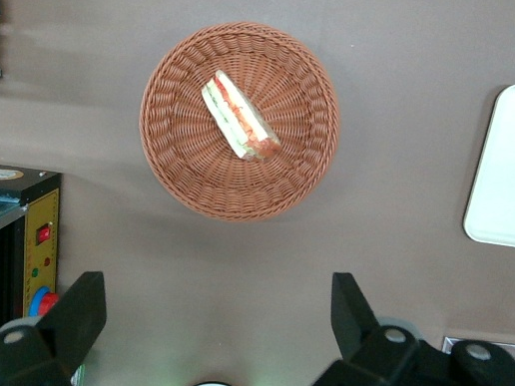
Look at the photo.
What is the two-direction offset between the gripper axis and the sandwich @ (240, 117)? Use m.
right by 0.001 metres; up by 0.042 metres
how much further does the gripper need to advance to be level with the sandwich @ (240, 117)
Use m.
0.370 metres
